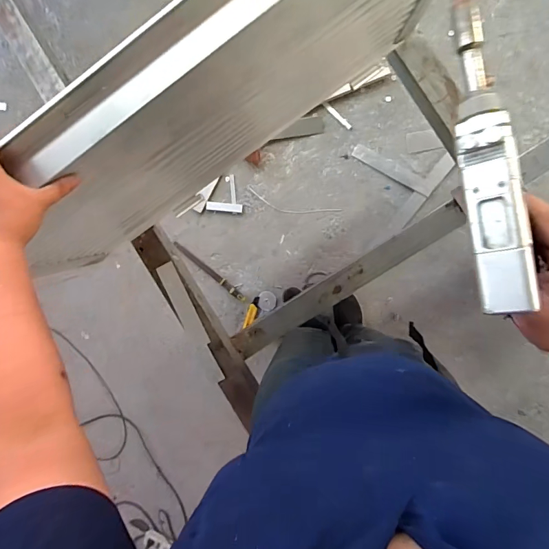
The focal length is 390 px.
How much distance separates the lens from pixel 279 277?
1.475 metres

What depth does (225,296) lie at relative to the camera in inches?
59.30

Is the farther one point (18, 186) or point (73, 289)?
point (73, 289)

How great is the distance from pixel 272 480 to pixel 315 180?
1.277m

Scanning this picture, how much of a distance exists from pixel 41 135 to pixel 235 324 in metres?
1.134

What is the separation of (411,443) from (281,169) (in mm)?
1276

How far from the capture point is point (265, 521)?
260mm

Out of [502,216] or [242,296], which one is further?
[242,296]

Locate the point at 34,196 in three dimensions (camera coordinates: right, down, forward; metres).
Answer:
(-0.284, -0.093, 0.460)

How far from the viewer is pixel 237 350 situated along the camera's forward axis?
1137 millimetres

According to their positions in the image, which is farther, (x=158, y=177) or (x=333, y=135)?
(x=333, y=135)

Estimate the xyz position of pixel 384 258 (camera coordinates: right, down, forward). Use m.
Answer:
(0.311, -0.046, 1.095)

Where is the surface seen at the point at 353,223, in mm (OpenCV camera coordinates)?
(295, -190, 1457)

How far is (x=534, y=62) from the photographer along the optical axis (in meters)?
1.388

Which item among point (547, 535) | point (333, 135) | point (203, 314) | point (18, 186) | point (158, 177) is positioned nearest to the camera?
point (547, 535)

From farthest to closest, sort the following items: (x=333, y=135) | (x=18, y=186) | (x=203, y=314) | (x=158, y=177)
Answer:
(x=333, y=135)
(x=203, y=314)
(x=158, y=177)
(x=18, y=186)

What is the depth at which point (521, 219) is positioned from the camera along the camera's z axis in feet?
0.820

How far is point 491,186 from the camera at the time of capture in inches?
10.11

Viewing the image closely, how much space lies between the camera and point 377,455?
0.301 metres

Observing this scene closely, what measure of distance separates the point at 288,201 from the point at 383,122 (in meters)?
0.447

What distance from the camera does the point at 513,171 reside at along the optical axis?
25.1 cm

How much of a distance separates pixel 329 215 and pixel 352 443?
1196 mm

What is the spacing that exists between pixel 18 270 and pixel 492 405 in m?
1.530
